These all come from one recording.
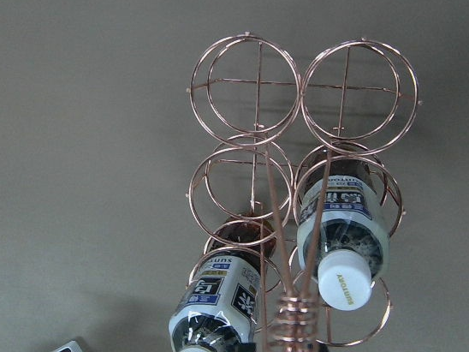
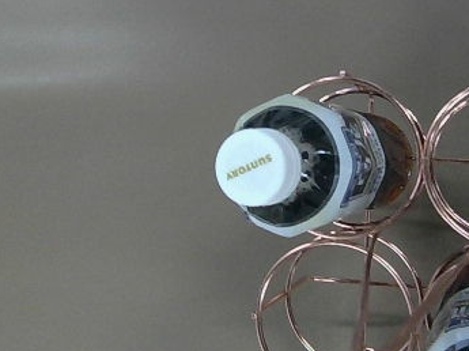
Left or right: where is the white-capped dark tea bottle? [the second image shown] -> right
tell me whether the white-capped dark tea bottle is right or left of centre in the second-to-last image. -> right
